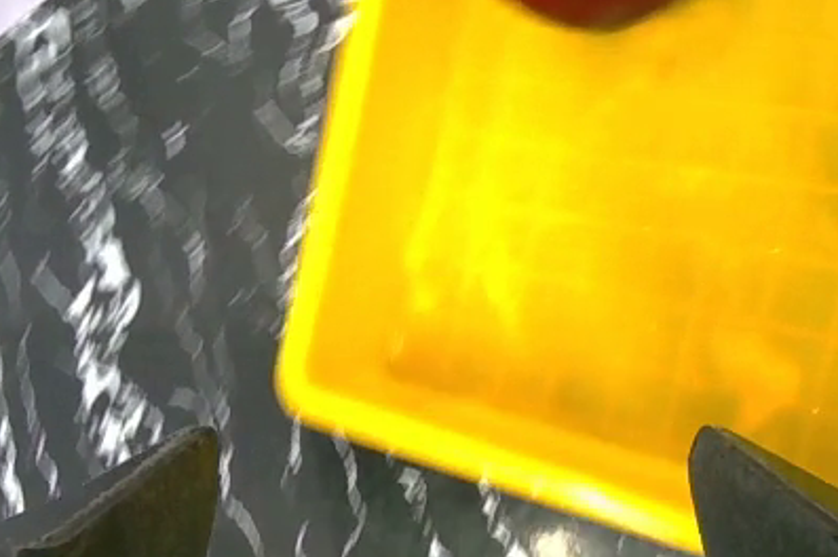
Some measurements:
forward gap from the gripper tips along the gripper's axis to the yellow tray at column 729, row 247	0.154 m
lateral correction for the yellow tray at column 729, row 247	0.107 m to the right
